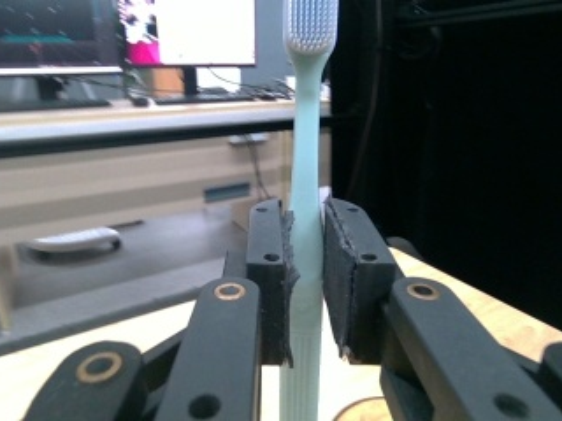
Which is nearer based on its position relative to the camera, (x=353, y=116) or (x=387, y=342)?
(x=387, y=342)

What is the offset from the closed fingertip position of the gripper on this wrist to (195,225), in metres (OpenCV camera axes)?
(-0.545, 0.087, 2.282)

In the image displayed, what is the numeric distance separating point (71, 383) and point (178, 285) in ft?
5.794

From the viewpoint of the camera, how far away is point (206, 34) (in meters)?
1.780

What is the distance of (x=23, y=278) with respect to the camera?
1.772 m

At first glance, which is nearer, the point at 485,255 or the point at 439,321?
the point at 439,321

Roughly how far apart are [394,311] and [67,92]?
80.67 inches

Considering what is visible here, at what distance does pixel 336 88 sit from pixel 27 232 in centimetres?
127.1

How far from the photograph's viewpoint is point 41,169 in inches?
51.64

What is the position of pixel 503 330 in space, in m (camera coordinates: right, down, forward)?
(0.250, 0.135, 0.436)

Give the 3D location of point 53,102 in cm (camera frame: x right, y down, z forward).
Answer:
(-98.7, -46.9, 160.5)

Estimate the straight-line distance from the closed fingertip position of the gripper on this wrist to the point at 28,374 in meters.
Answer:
0.393

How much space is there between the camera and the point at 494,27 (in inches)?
46.30

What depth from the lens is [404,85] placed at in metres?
1.474

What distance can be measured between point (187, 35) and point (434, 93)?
3.674ft

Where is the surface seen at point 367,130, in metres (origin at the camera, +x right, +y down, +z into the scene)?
(0.332, -0.307, 1.478)

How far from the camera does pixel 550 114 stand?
3.541ft

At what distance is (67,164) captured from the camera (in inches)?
53.08

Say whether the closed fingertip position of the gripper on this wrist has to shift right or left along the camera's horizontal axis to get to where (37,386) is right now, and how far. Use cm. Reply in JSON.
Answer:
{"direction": "left", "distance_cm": 23.8}

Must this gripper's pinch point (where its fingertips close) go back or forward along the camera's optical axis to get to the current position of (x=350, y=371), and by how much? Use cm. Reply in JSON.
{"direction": "forward", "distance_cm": 26.5}

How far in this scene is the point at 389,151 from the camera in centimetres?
157.1

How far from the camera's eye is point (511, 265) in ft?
4.132

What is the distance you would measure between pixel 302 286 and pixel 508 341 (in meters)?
0.414

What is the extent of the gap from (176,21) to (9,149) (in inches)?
40.92

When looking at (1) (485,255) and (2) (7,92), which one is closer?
(1) (485,255)

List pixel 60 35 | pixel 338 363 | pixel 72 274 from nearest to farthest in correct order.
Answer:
pixel 338 363 → pixel 60 35 → pixel 72 274

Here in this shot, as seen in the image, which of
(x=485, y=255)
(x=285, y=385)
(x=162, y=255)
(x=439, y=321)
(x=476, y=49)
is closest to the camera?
(x=439, y=321)
